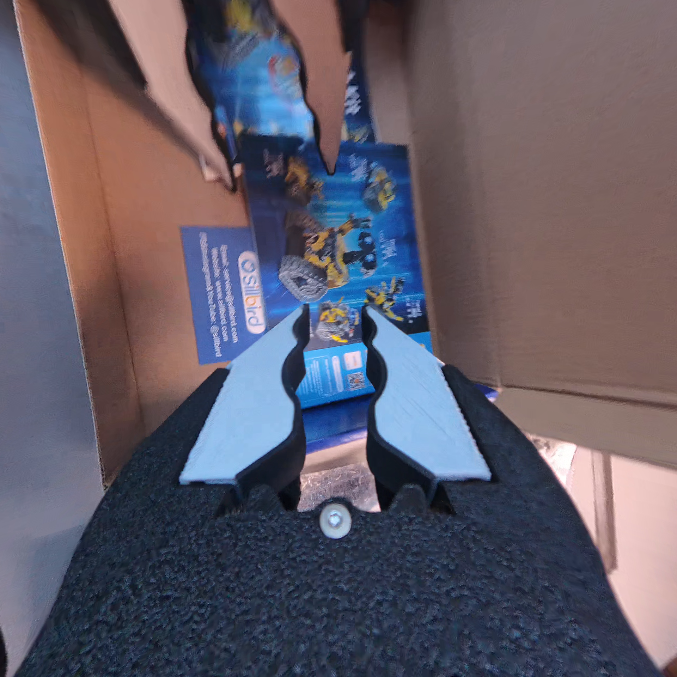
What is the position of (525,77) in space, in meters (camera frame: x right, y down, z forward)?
(0.103, -0.144, 0.157)

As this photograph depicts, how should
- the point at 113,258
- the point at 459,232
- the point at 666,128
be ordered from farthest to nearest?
the point at 459,232, the point at 113,258, the point at 666,128

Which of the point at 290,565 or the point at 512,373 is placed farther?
the point at 512,373

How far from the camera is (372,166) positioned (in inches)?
8.44

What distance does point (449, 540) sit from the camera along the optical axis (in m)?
0.049

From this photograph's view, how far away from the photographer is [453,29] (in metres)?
0.192

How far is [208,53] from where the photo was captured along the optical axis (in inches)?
6.98

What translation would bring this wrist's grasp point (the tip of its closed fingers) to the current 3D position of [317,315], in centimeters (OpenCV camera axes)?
(-1.5, -0.2, 4.9)

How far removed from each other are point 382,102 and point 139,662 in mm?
302

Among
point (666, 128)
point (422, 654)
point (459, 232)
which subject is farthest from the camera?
point (459, 232)

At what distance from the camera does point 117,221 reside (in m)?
0.167

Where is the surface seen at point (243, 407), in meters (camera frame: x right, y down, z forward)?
(-0.026, 0.019, 0.079)

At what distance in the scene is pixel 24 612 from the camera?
6.06 inches

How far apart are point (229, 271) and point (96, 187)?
0.262ft

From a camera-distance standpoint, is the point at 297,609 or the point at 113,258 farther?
the point at 113,258

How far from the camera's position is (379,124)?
225 mm

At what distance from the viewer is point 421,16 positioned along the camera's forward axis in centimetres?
21.1

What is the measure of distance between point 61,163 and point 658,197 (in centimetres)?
25.8

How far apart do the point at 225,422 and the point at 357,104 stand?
0.244m

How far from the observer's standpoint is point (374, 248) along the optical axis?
0.216 meters

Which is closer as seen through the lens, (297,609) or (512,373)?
(297,609)

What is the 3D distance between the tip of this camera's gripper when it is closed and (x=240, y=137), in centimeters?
13.6

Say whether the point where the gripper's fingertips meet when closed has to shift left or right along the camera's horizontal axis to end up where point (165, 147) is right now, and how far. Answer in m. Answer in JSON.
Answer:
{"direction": "left", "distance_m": 0.106}

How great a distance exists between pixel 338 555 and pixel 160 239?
19.2 centimetres

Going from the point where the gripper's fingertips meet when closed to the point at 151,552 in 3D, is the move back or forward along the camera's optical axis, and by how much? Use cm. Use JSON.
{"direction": "back", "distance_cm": 10.2}

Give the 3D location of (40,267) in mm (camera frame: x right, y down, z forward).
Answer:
(-165, -39, 157)

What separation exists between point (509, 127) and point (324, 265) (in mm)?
137
